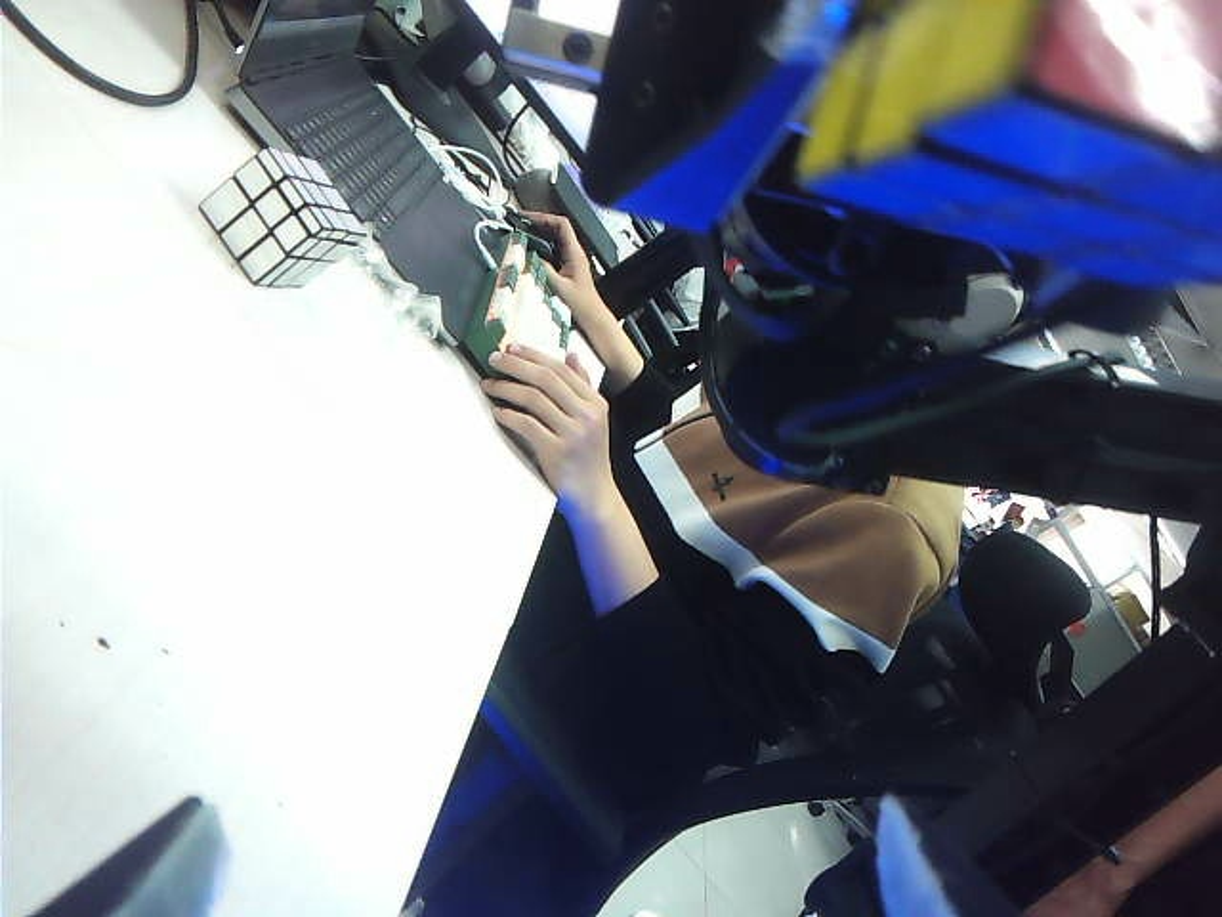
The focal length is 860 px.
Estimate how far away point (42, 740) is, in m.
0.26
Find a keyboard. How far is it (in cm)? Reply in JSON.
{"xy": [371, 153], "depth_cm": 78.4}
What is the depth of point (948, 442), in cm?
29.9
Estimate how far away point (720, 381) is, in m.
0.29
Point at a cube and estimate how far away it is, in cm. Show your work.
Pixel: (277, 214)
Opposite edges: (231, 255), (330, 184)
Apparent span = √((330 − 231)² + (255 − 184)²) = 122 px
True span ≈ 7.4 cm
Distance from the camera = focal length × true span / apparent span = 860 × 7.4 / 122 = 52.2 cm
